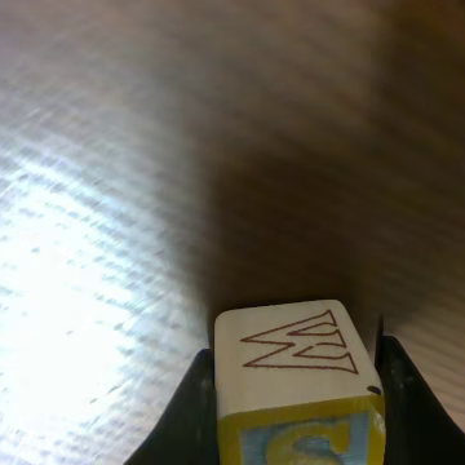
| distance from fingertips to the cube (centimetres) | 2.5 |
